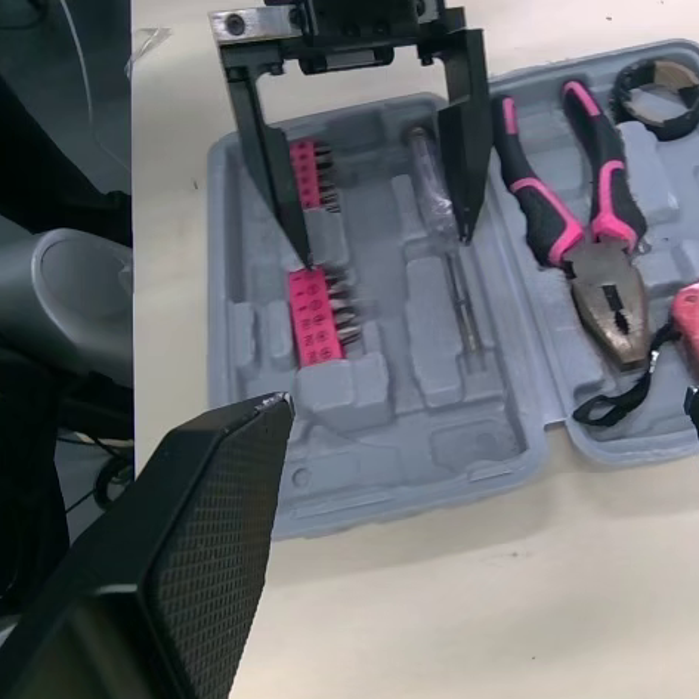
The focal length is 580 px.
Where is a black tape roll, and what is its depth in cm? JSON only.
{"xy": [670, 74], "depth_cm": 28.2}
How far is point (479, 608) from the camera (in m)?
0.193
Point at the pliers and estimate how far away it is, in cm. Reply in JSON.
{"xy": [594, 251], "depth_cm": 23.6}
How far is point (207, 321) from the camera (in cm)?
25.6
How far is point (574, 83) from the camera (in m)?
0.278
